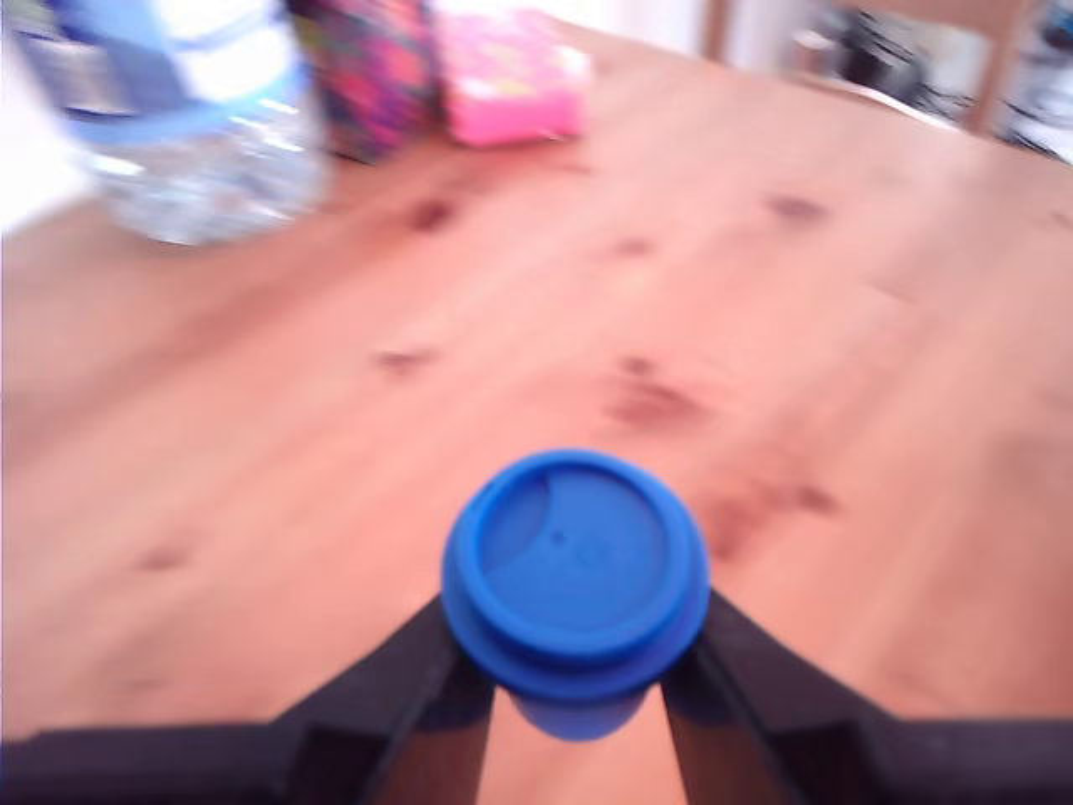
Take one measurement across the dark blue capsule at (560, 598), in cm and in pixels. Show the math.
Physical size ≈ 3.4 cm
Edges: (487, 672), (668, 490)
Apparent size = √((668 - 487)² + (672 - 490)²) = 257 px
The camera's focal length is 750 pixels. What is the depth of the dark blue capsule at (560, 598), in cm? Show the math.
Depth = focal length · physical size / apparent size = 750 · 3.4 / 257 = 9.9 cm
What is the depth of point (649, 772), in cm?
25.3
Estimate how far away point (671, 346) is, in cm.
39.9
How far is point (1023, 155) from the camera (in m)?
0.512
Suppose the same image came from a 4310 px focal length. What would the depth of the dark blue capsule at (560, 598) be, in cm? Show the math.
Depth = focal length · physical size / apparent size = 4310 · 3.4 / 257 = 57.0 cm
